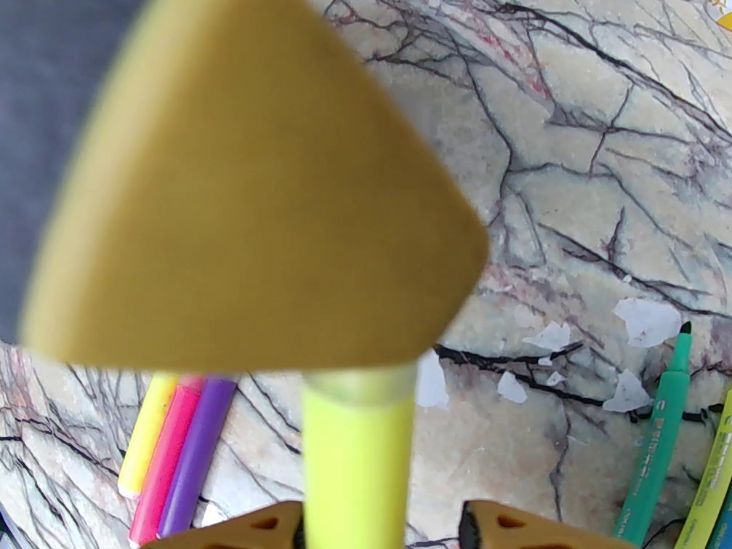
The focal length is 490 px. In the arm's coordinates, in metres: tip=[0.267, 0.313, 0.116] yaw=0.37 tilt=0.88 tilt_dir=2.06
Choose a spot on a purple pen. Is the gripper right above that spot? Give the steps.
Purple pen: pixel (218, 392)
Where the gripper would land: (401, 485)
Error right in the picture ≈ -0.101 m
Error up in the picture ≈ 0.028 m
Picture right, in the arm's axes = (cos(yaw), sin(yaw)) = (cos(0.37), sin(0.37)) = (0.932, 0.362)
Picture up, in the arm's axes = (-sin(yaw), cos(yaw)) = (-0.362, 0.932)
Move = error right × picture right + error up × picture up = -0.101 × (0.932, 0.362) + 0.028 × (-0.362, 0.932) = (-0.104, -0.010) m
New position = tip + move = (0.267, 0.313) + (-0.104, -0.010) = (0.163, 0.303) m
Length of the move = √((-0.104)² + (-0.010)²) = 0.104 m
Lined up (within 0.02 m)? 0.104 ≥ 0.02, so no
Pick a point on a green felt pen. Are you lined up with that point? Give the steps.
Green felt pen: pixel (657, 449)
Where the gripper would land: (401, 485)
Error right in the picture ≈ 0.098 m
Error up in the picture ≈ -0.006 m, ignoring height (the point only appears above the landing spot because of the viewpoint)
Picture right, in the arm's axes = (cos(yaw), sin(yaw)) = (cos(0.37), sin(0.37)) = (0.932, 0.362)
Picture up, in the arm's axes = (-sin(yaw), cos(yaw)) = (-0.362, 0.932)
Move = error right × picture right + error up × picture up = 0.098 × (0.932, 0.362) + (-0.006) × (-0.362, 0.932) = (0.094, 0.030) m
New position = tip + move = (0.267, 0.313) + (0.094, 0.030) = (0.361, 0.343) m
Length of the move = √(0.094² + 0.030²) = 0.099 m
Lined up (within 0.02 m)? 0.099 ≥ 0.02, so no
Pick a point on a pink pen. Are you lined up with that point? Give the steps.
Pink pen: pixel (150, 506)
Where the gripper would land: (401, 485)
Error right in the picture ≈ -0.140 m
Error up in the picture ≈ -0.036 m
Picture right, in the arm's axes = (cos(yaw), sin(yaw)) = (cos(0.37), sin(0.37)) = (0.932, 0.362)
Picture up, in the arm's axes = (-sin(yaw), cos(yaw)) = (-0.362, 0.932)
Move = error right × picture right + error up × picture up = -0.140 × (0.932, 0.362) + (-0.036) × (-0.362, 0.932) = (-0.117, -0.084) m
New position = tip + move = (0.267, 0.313) + (-0.117, -0.084) = (0.150, 0.229) m
Length of the move = √((-0.117)² + (-0.084)²) = 0.144 m
Lined up (within 0.02 m)? 0.144 ≥ 0.02, so no
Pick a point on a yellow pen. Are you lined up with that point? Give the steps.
Yellow pen: pixel (725, 451)
Where the gripper would land: (401, 485)
Error right in the picture ≈ 0.134 m
Error up in the picture ≈ -0.014 m, ignoring height (the point only appears above the landing spot because of the viewpoint)
Picture right, in the arm's axes = (cos(yaw), sin(yaw)) = (cos(0.37), sin(0.37)) = (0.932, 0.362)
Picture up, in the arm's axes = (-sin(yaw), cos(yaw)) = (-0.362, 0.932)
Move = error right × picture right + error up × picture up = 0.134 × (0.932, 0.362) + (-0.014) × (-0.362, 0.932) = (0.130, 0.035) m
New position = tip + move = (0.267, 0.313) + (0.130, 0.035) = (0.397, 0.348) m
Length of the move = √(0.130² + 0.035²) = 0.135 m
Lined up (within 0.02 m)? 0.135 ≥ 0.02, so no
